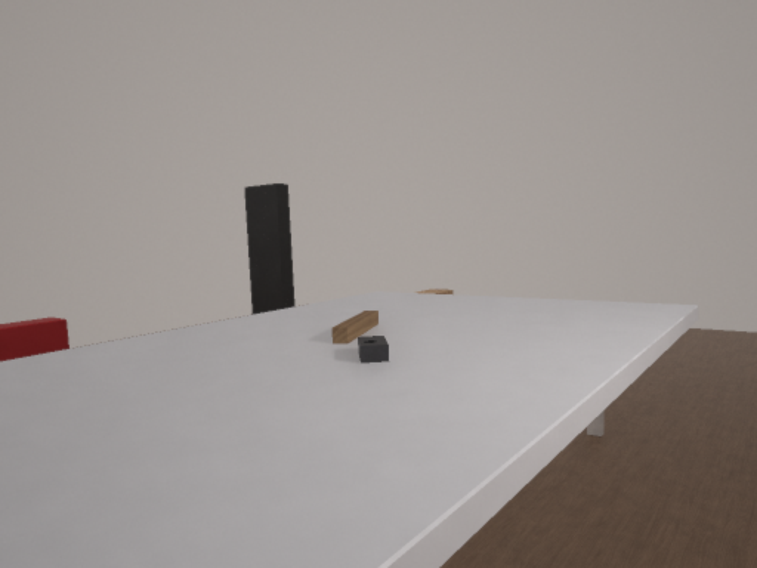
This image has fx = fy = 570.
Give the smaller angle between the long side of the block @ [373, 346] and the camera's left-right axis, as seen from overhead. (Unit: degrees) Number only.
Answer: 85
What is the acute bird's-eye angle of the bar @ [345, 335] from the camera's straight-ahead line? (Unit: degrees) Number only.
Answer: 16
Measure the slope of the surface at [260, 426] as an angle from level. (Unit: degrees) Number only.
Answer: 0
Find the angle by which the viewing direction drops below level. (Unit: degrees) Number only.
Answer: 6
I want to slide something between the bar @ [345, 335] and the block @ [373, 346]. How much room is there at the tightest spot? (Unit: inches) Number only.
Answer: 2.6
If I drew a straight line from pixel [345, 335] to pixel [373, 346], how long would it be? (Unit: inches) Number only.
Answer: 5.3
